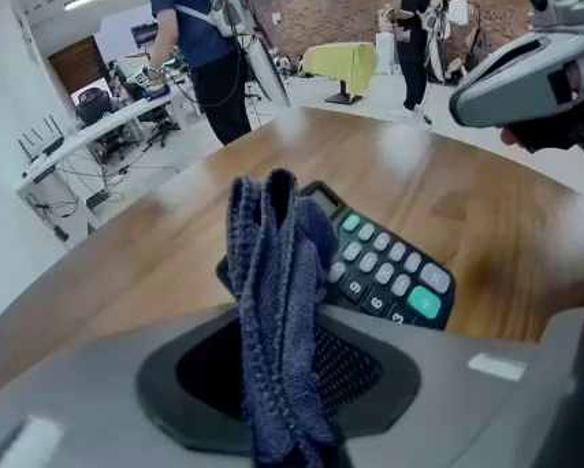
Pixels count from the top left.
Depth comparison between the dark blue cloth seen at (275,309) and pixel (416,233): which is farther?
pixel (416,233)
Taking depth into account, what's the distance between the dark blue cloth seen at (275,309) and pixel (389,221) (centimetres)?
around 16 cm
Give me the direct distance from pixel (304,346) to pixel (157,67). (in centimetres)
around 117 cm
